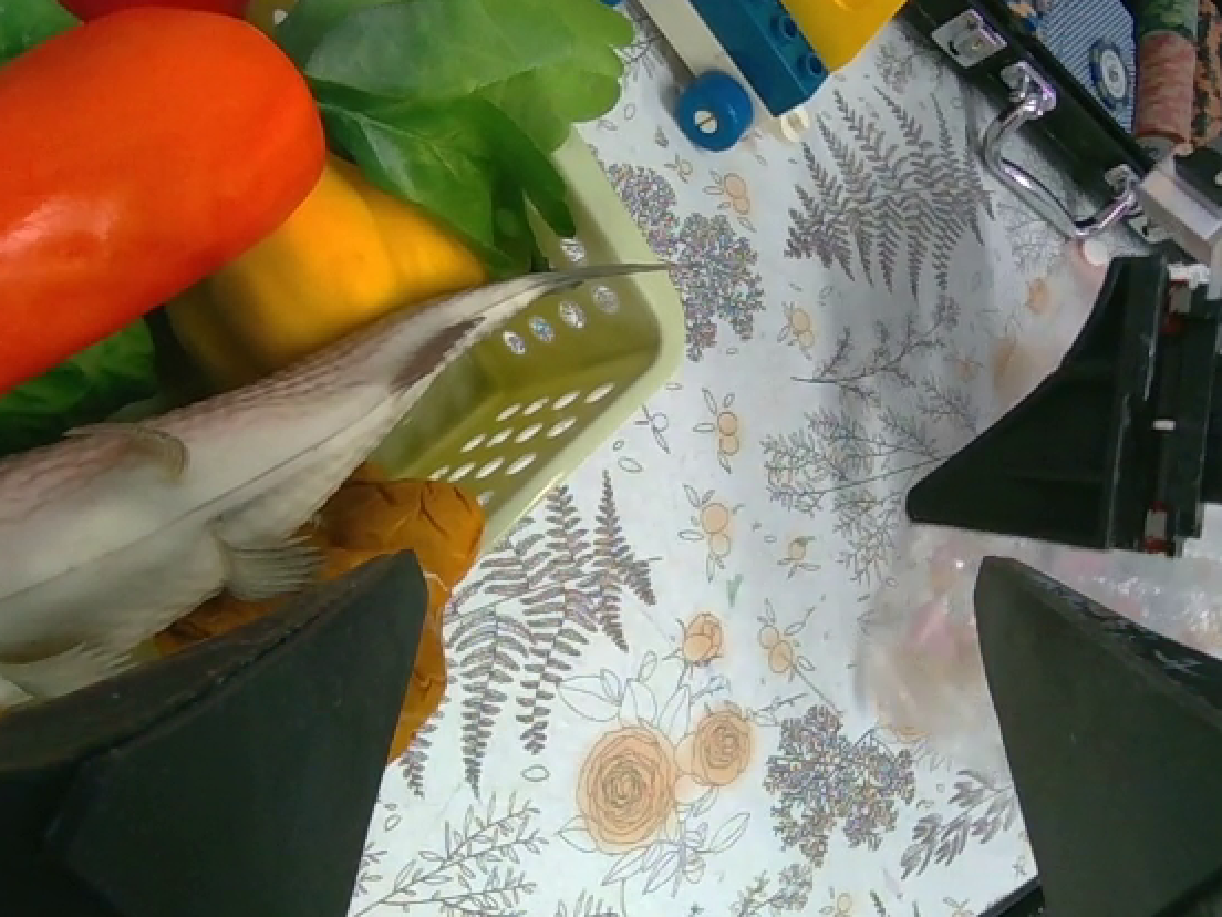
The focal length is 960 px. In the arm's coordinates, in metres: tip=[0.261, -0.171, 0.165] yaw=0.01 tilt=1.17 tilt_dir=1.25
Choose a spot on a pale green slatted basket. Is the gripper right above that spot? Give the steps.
Pale green slatted basket: pixel (589, 359)
Spot straight below the gripper: (356, 601)
Offset right in the picture ~ 0.042 m
Offset up in the picture ~ 0.066 m
Picture right, in the arm's axes = (cos(yaw), sin(yaw)) = (cos(0.01), sin(0.01)) = (1.000, 0.010)
Picture up, in the arm's axes = (-sin(yaw), cos(yaw)) = (-0.010, 1.000)
Move = offset right * picture right + offset up * picture up = 0.042 * (1.000, 0.010) + 0.066 * (-0.010, 1.000) = (0.041, 0.066) m
New position = tip + move = (0.261, -0.171) + (0.041, 0.066) = (0.302, -0.105) m
Distance to move = sqrt(0.041**2 + 0.066**2) = 0.078 m
Lined up (within 0.02 m)? 0.078 >= 0.02, so no
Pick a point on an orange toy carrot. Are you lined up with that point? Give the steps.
Orange toy carrot: pixel (7, 207)
Spot straight below the gripper: (356, 601)
Offset right in the picture ~ -0.091 m
Offset up in the picture ~ 0.053 m
Picture right, in the arm's axes = (cos(yaw), sin(yaw)) = (cos(0.01), sin(0.01)) = (1.000, 0.010)
Picture up, in the arm's axes = (-sin(yaw), cos(yaw)) = (-0.010, 1.000)
Move = offset right * picture right + offset up * picture up = -0.091 * (1.000, 0.010) + 0.053 * (-0.010, 1.000) = (-0.092, 0.052) m
New position = tip + move = (0.261, -0.171) + (-0.092, 0.052) = (0.169, -0.119) m
Distance to move = sqrt((-0.092)**2 + 0.052**2) = 0.106 m
Lined up (within 0.02 m)? 0.106 >= 0.02, so no
